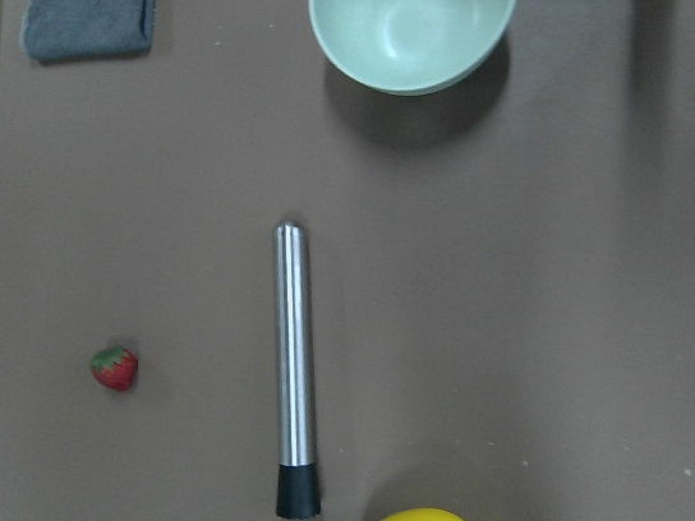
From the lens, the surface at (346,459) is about 0.42 metres away.
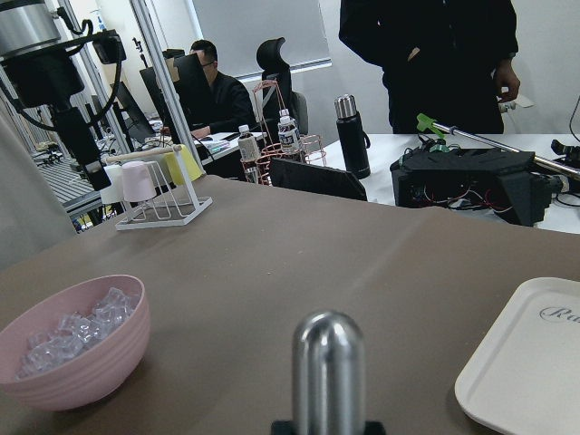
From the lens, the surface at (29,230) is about 1.54 metres away.
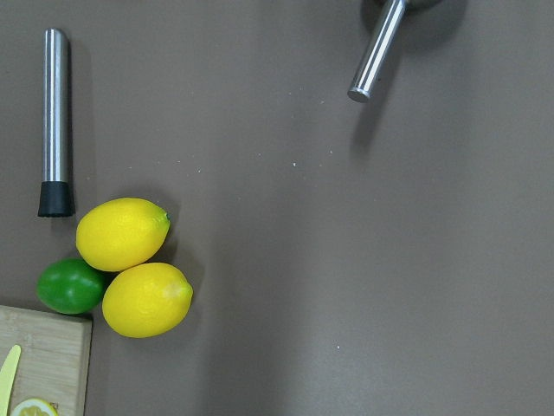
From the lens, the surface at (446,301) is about 0.35 metres away.
